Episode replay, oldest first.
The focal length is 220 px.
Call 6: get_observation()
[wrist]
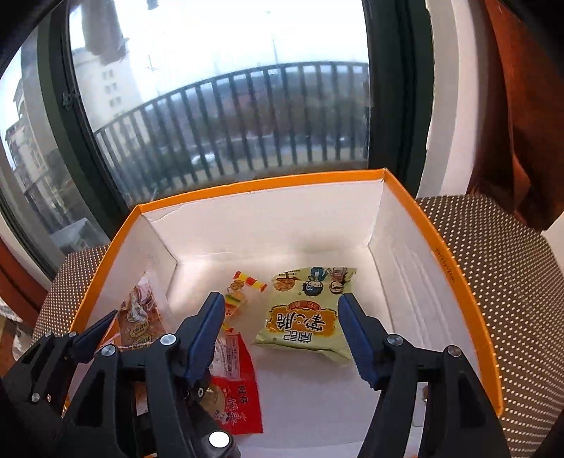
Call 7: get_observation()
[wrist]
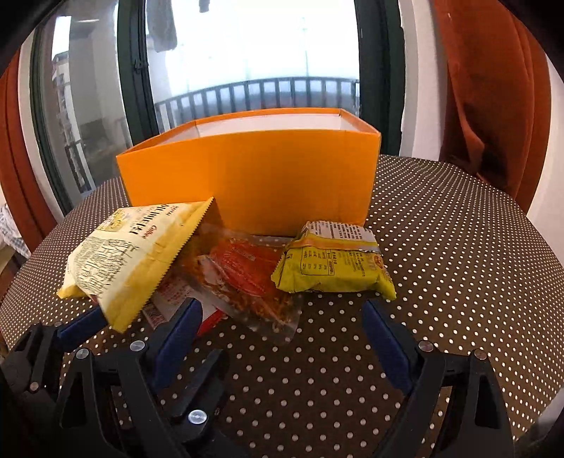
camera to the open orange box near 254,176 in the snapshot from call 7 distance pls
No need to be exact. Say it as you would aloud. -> two hundred one millimetres
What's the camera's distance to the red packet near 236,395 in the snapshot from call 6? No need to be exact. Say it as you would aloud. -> one hundred fifty-seven millimetres
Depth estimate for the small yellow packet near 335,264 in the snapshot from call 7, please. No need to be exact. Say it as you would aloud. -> one hundred sixty-two millimetres
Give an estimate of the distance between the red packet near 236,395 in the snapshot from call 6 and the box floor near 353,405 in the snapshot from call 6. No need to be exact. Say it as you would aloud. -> one hundred six millimetres
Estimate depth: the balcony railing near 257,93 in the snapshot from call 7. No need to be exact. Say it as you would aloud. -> one thousand six hundred seventy-three millimetres
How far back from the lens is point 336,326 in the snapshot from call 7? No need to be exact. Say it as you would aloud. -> one hundred fifty-four millimetres
